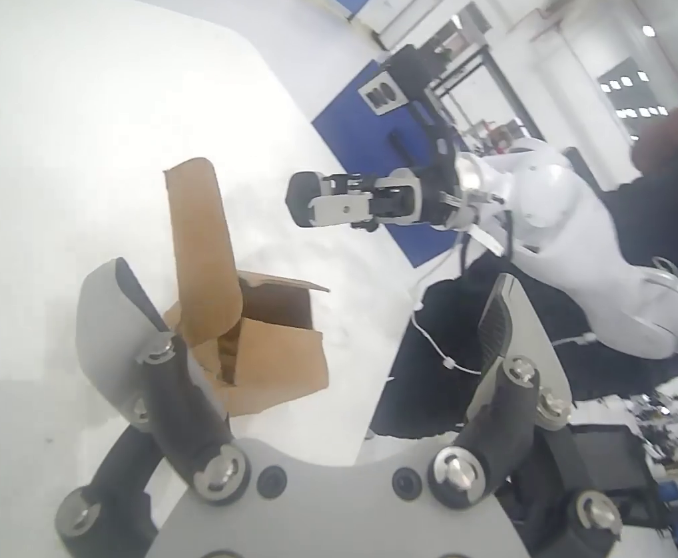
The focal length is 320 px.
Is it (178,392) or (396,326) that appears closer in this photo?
(178,392)

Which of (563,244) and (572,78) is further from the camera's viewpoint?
(572,78)

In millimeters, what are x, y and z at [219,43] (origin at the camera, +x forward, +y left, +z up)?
(481, 193, 379)

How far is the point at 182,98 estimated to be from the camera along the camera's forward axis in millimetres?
366

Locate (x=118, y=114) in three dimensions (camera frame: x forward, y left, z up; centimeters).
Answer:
(29.2, 21.4, 15.9)

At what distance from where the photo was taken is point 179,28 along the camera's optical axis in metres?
0.420

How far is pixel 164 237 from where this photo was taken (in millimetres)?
274

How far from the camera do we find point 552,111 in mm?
5393

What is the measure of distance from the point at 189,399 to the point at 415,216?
250 millimetres

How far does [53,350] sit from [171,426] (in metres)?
0.180

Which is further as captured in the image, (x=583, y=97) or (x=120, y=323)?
(x=583, y=97)

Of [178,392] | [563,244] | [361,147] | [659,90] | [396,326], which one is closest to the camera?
[178,392]

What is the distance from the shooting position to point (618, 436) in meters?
1.430

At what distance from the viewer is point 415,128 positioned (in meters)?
0.598

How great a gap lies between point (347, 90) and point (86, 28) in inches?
17.47

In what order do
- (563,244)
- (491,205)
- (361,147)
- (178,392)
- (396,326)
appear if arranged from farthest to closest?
(361,147)
(396,326)
(563,244)
(491,205)
(178,392)

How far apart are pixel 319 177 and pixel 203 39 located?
1.129 ft

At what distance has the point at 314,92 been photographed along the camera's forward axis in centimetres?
259.0

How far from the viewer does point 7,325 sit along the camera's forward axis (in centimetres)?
17.5

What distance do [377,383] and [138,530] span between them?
0.352 metres

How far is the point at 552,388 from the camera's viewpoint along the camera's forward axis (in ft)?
0.279

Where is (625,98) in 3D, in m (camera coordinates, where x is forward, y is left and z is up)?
(4.933, -4.902, 3.083)

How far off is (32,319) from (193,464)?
0.196m
